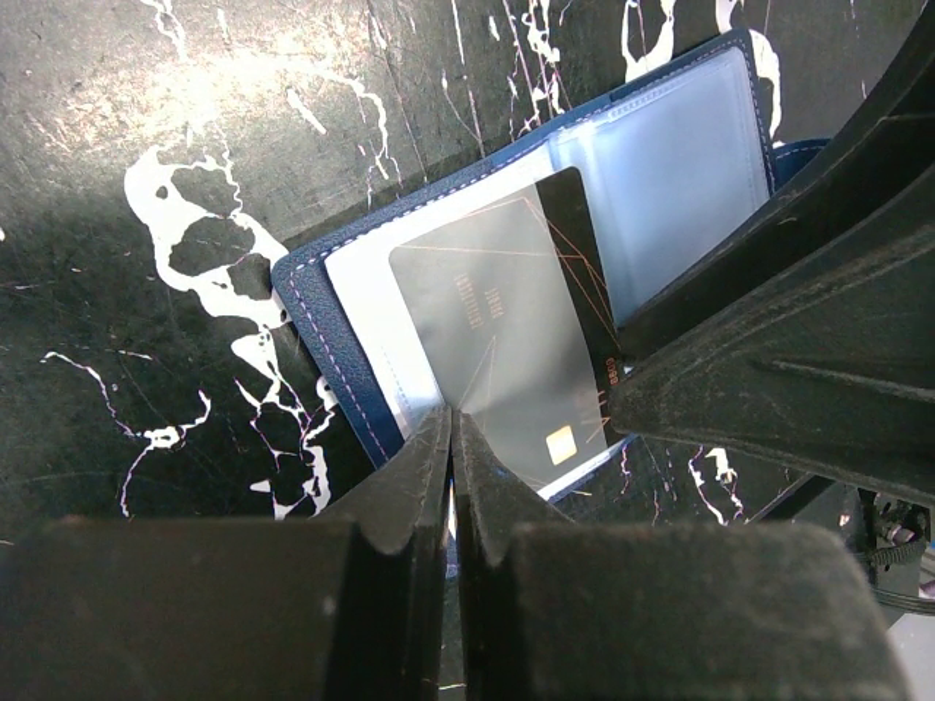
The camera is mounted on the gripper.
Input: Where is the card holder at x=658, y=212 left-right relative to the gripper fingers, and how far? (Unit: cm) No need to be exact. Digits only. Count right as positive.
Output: 6
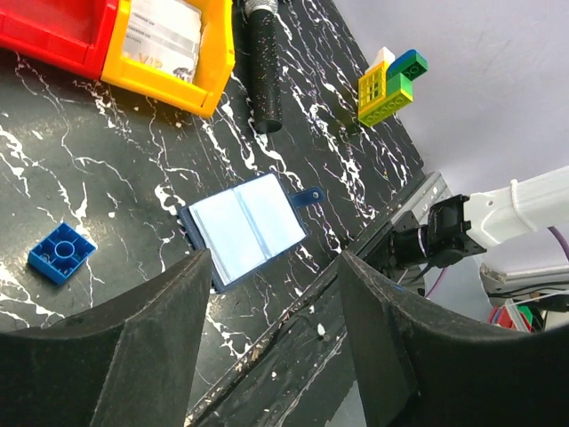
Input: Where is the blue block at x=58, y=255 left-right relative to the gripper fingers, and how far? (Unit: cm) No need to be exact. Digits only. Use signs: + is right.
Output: -16
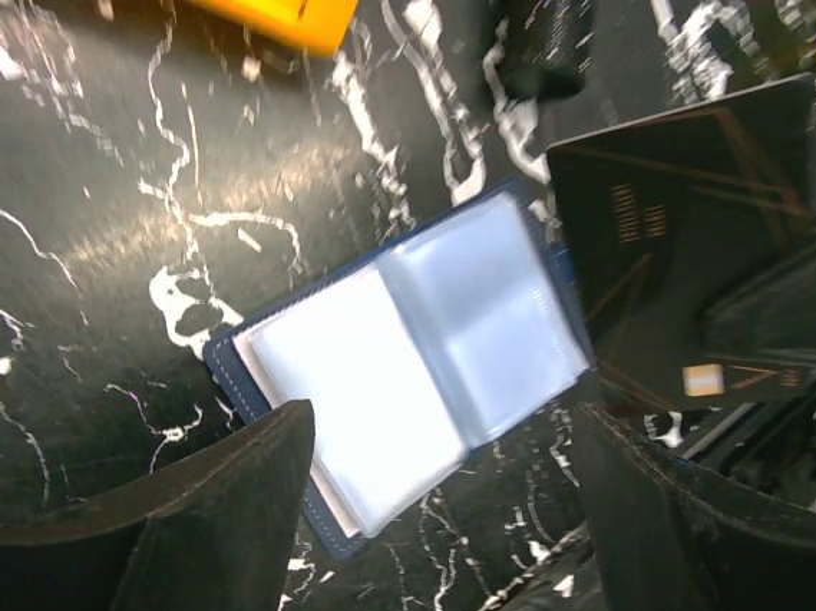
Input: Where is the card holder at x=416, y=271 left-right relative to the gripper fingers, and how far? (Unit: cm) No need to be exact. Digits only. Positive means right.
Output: -1
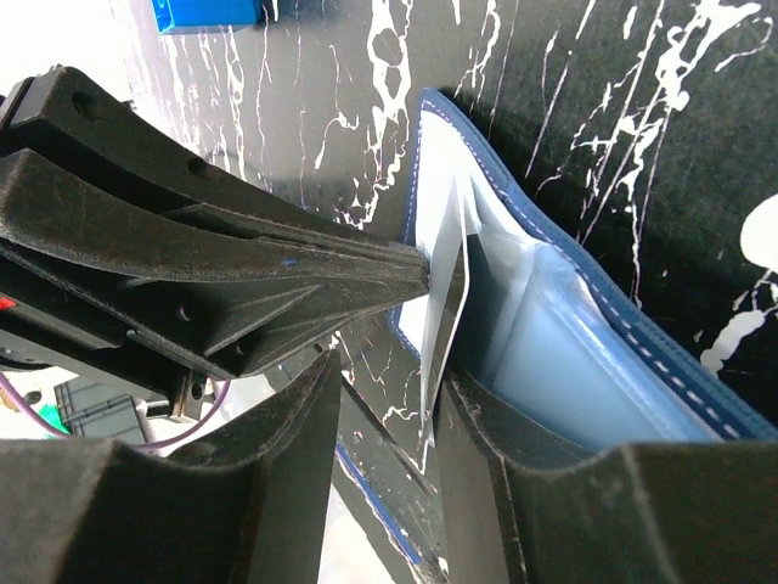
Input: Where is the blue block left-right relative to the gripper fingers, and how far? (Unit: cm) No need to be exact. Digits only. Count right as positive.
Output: -9
